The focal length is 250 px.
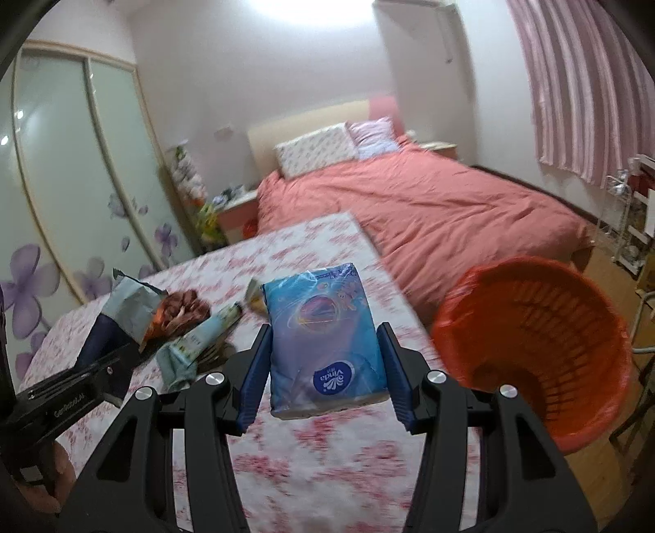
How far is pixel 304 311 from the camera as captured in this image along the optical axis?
11.9cm

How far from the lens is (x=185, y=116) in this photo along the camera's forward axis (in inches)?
71.40

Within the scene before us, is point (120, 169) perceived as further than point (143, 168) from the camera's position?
No

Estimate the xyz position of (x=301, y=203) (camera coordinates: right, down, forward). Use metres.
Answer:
(-0.163, -0.373, 1.479)

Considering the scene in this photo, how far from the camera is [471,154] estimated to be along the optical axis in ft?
8.48

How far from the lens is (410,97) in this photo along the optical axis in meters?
2.15

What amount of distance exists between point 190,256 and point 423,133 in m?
2.73

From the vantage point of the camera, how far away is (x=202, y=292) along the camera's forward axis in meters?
0.42

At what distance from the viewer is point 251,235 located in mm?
1962

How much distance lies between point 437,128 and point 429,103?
30.5 cm

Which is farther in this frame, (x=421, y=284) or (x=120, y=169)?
(x=120, y=169)

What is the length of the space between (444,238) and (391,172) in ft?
3.25

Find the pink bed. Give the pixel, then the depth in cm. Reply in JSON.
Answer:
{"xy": [430, 205], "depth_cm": 109.6}

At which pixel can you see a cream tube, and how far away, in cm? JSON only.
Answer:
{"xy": [209, 332], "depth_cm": 29.2}

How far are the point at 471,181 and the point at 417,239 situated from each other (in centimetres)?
71.2

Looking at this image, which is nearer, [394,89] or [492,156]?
[394,89]

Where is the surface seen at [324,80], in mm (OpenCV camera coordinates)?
(-50, -1763, 1939)

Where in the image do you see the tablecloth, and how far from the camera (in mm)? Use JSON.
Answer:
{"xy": [328, 472], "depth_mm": 154}

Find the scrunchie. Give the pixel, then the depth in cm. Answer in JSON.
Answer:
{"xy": [180, 312], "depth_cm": 32.8}

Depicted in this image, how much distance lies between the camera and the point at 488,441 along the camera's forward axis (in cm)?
5.4

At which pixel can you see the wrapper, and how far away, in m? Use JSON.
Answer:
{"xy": [123, 312], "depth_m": 0.155}

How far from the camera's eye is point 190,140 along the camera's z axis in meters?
1.95

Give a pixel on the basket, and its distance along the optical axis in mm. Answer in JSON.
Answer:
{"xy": [532, 340], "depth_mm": 322}
